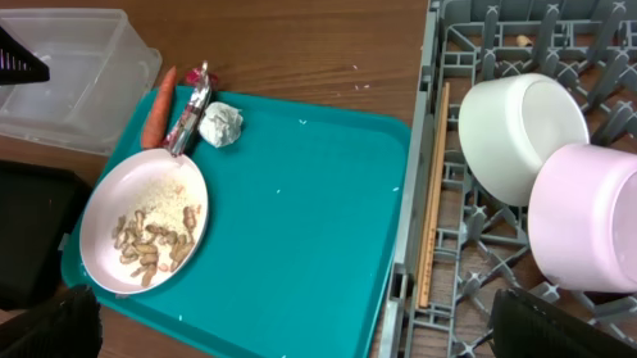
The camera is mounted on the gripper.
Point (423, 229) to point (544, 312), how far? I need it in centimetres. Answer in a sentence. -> The vector from point (423, 229) to point (544, 312) has a length of 34.2 cm.
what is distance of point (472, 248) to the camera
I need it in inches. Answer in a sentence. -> Along the camera's viewing axis, point (472, 248) is 16.6 in out.
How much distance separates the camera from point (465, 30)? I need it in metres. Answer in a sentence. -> The range from the camera to point (465, 30) is 0.502 m.
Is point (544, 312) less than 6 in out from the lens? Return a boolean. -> true
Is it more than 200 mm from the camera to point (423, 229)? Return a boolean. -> true
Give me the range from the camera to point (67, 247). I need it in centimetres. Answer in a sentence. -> Relative to the camera, point (67, 247) sits at a depth of 53.2 cm.
